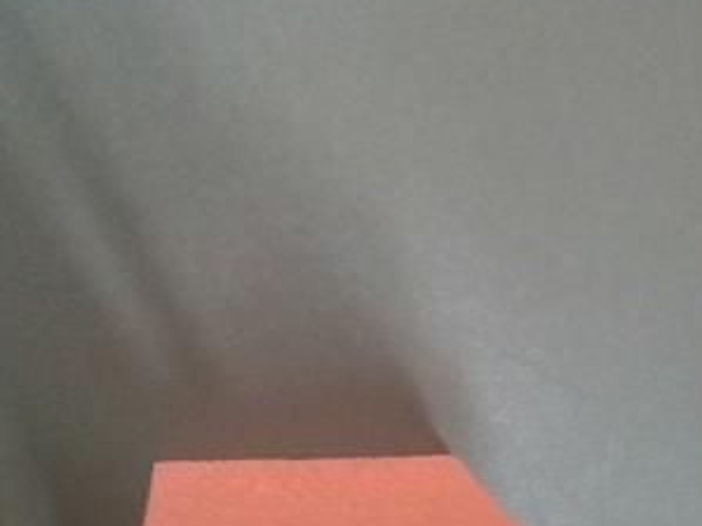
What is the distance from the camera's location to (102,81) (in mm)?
164

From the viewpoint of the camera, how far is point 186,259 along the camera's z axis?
16.9 centimetres

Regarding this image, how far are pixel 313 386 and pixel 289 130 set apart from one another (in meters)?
0.05

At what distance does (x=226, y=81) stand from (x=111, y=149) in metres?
0.02

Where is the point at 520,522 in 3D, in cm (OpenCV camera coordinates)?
(3.5, 5.3, 18.2)

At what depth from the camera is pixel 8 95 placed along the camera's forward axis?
162mm

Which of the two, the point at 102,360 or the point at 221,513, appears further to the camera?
the point at 102,360

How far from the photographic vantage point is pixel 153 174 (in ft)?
0.55

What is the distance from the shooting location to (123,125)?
166 mm

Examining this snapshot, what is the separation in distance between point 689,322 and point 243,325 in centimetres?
9.0

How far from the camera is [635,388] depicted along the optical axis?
0.603 ft

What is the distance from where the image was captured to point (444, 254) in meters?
0.18

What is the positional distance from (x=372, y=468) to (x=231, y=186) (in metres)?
0.06

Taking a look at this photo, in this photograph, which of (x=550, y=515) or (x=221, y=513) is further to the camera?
(x=550, y=515)

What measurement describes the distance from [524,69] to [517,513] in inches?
3.47

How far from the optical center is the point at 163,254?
168 millimetres

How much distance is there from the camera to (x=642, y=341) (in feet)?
0.60

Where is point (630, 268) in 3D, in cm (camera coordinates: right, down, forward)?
(5.6, 0.1, 18.2)

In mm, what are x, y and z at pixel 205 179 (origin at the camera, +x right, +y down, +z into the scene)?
(-27, -15, 168)

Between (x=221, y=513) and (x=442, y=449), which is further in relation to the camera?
(x=442, y=449)

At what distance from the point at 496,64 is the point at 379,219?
0.121ft
